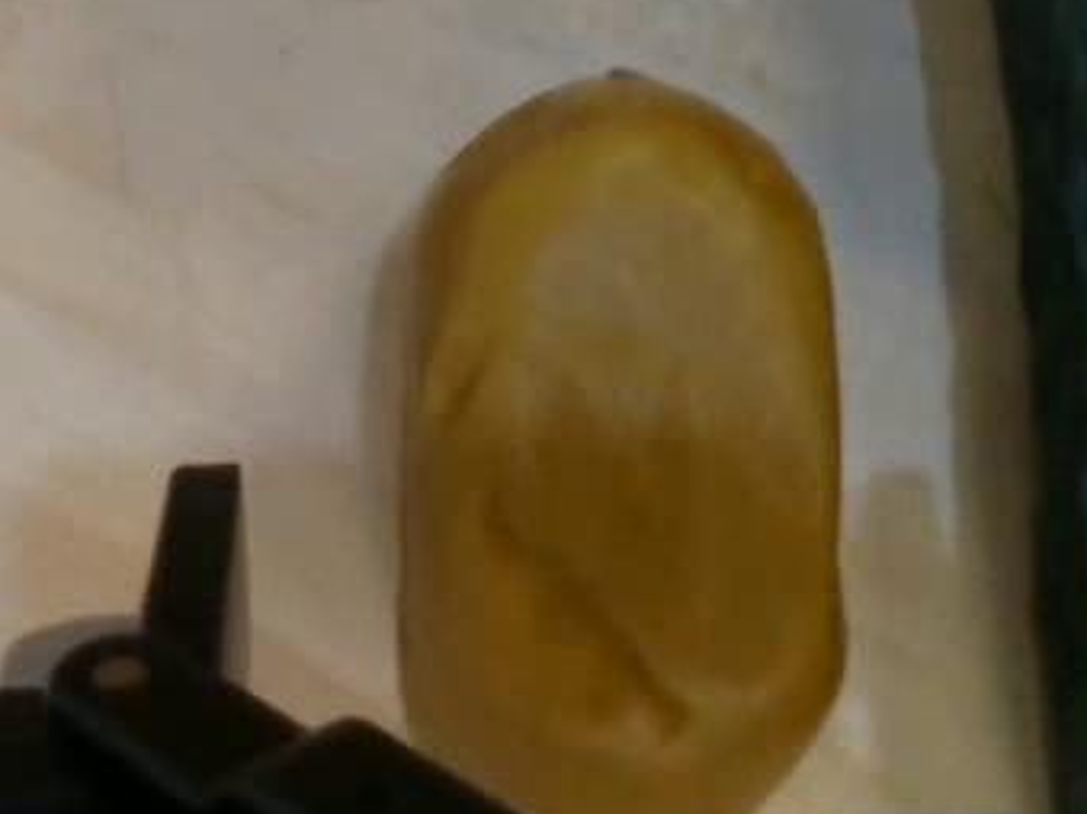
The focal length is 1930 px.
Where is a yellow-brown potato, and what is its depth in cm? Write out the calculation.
Position in the image: (620, 632)
Opposite edges: (405, 455), (838, 455)
Apparent size = 838 - 405 = 433 px
True size ~ 5.4 cm
Depth = focal length * true size / apparent size = 1930 * 5.4 / 433 = 24.1 cm
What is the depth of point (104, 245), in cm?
28.8
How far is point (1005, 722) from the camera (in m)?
0.26
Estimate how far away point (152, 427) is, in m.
0.28
